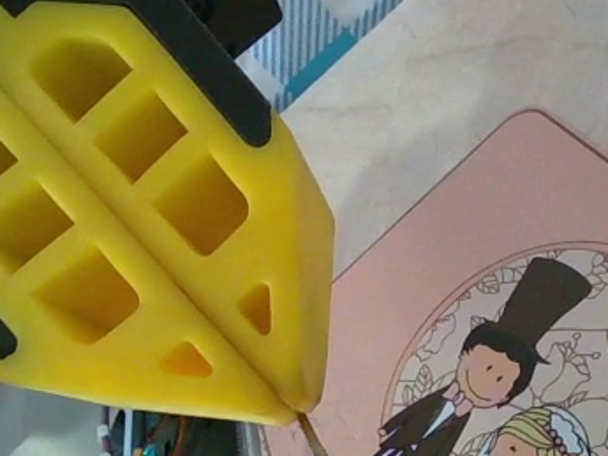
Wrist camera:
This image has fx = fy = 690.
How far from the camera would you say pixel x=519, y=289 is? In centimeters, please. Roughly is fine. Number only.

23

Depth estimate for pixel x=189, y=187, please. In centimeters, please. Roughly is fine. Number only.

9

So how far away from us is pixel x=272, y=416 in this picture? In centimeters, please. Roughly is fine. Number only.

9

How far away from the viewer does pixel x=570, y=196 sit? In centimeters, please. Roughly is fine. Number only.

24

